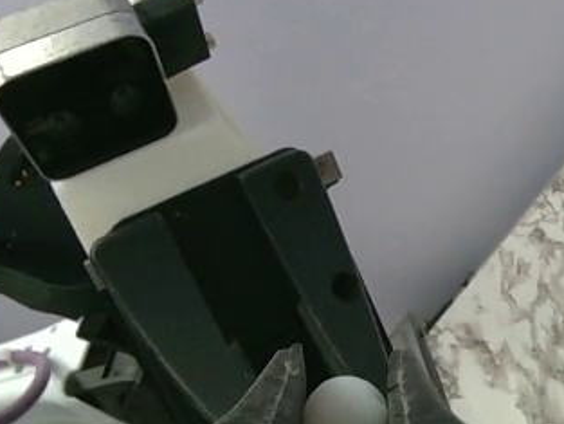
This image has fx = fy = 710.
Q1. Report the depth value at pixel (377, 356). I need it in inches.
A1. It's about 7.1 in away.

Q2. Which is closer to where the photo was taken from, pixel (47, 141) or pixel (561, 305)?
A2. Should be pixel (47, 141).

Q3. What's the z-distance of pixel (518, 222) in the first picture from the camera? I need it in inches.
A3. 28.3 in.

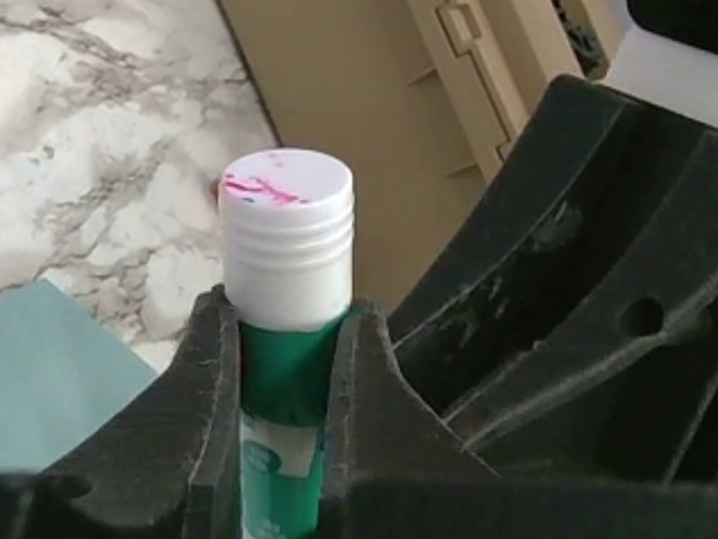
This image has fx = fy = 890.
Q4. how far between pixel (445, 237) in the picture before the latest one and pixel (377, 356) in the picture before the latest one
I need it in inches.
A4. It's about 24.4 in.

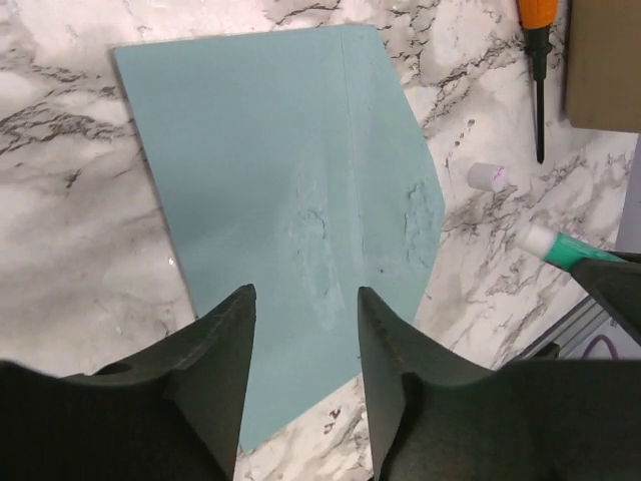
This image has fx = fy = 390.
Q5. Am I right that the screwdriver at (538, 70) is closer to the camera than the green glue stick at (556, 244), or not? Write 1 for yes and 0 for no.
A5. 0

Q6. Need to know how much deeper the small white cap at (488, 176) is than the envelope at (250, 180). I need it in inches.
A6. Estimated 3.9 in.

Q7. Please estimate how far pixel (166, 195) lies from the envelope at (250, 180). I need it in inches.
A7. Roughly 1.6 in.

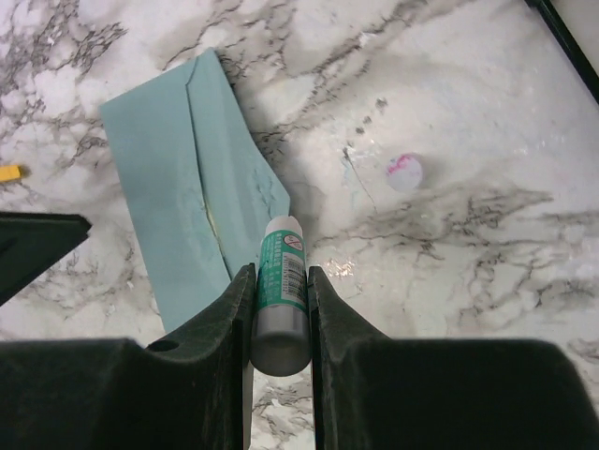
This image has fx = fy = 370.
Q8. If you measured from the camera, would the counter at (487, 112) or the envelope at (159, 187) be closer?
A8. Looks like the counter.

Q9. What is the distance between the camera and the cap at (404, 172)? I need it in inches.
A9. That's 7.6 in.

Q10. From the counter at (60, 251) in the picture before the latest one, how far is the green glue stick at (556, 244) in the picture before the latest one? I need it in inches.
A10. Somewhere around 9.7 in.

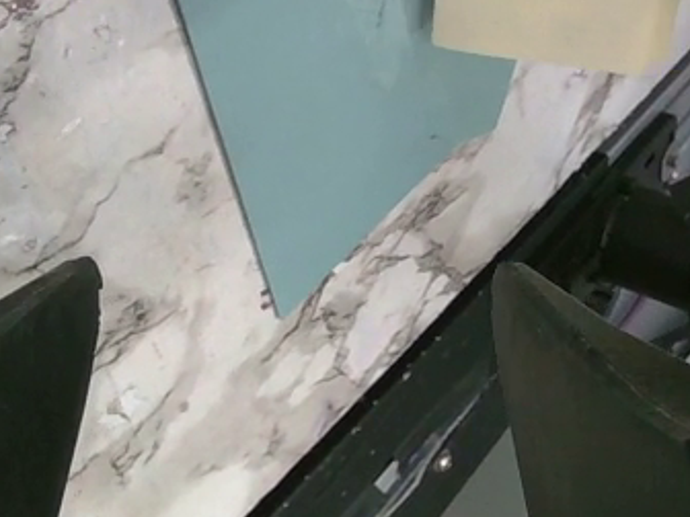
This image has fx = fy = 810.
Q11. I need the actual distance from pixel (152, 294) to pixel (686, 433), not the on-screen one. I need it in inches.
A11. Around 7.0 in.

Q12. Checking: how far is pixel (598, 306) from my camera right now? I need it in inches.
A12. Depth: 21.3 in.

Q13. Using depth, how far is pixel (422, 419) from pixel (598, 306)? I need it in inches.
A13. Approximately 7.7 in.

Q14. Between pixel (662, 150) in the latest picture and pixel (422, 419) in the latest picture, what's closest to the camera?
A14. Looks like pixel (422, 419) in the latest picture.

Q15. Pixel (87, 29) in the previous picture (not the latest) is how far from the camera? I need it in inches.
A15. 11.6 in.

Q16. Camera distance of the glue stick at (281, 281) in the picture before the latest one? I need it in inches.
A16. Roughly 5.0 in from the viewpoint.

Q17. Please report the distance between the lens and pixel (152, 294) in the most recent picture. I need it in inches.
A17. The camera is 9.1 in from pixel (152, 294) in the most recent picture.

